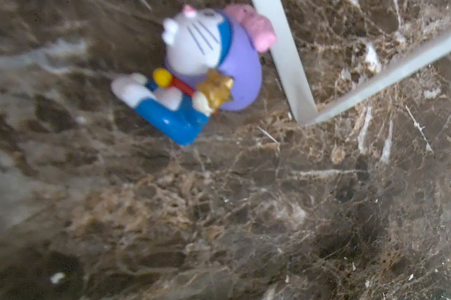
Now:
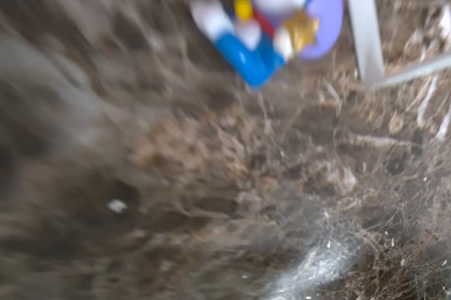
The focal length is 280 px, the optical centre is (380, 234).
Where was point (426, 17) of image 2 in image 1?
[351, 56]
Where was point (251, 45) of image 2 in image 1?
[173, 108]
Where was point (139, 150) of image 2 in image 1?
[75, 221]
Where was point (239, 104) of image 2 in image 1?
[175, 162]
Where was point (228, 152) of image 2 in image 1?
[170, 208]
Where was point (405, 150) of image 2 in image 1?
[351, 177]
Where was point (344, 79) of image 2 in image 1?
[279, 122]
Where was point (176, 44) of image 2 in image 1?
[105, 118]
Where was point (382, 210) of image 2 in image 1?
[337, 237]
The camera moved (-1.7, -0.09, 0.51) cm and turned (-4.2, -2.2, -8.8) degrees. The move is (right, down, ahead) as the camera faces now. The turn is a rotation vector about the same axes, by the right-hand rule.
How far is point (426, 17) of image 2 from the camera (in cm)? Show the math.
Match in image 1: (351, 56)
Lens distortion: small, but non-square pixels can throw off triangulation
Estimated depth ≈ 13.1 cm
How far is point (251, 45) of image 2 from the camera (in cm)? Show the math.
Match in image 1: (173, 108)
Lens distortion: small, but non-square pixels can throw off triangulation
Estimated depth ≈ 8.2 cm
